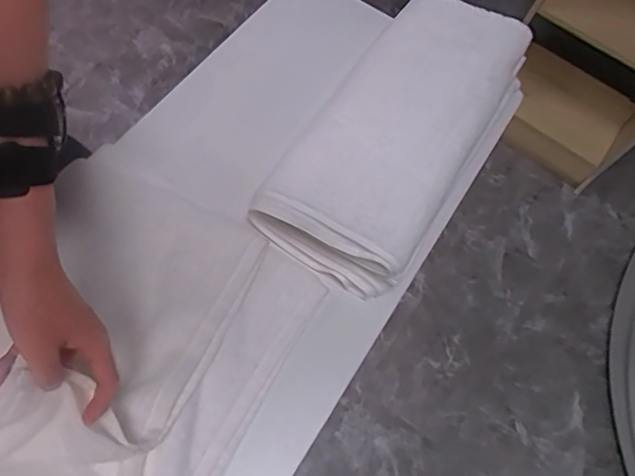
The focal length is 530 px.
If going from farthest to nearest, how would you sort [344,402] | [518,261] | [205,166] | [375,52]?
[518,261], [344,402], [375,52], [205,166]

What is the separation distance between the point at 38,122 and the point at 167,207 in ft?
0.848

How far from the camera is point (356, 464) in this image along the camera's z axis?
1252 mm

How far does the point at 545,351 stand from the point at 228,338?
1107 mm

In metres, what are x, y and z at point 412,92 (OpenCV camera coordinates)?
(0.116, -0.180, 0.659)

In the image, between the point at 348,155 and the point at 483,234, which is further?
the point at 483,234

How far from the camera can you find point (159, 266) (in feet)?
1.888

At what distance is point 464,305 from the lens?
145.0 centimetres

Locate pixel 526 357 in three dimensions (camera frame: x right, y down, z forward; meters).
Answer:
(0.532, 0.304, 1.410)

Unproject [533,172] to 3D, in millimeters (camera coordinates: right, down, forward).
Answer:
(662, -202, 1680)

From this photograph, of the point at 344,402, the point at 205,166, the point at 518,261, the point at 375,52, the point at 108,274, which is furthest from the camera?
the point at 518,261

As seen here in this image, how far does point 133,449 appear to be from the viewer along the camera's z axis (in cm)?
46.1

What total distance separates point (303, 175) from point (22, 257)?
0.317 meters

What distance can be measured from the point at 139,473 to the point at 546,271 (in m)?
1.302

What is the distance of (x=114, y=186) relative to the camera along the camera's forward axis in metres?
0.608

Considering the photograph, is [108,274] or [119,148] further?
[119,148]

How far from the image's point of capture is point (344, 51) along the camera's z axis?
2.301 ft

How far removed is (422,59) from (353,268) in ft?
0.983

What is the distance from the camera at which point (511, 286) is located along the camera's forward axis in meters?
1.483

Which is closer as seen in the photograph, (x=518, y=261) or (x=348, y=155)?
(x=348, y=155)

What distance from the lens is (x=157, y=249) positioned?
582 millimetres

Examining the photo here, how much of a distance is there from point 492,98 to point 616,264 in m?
1.062

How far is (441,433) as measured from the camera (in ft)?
4.258
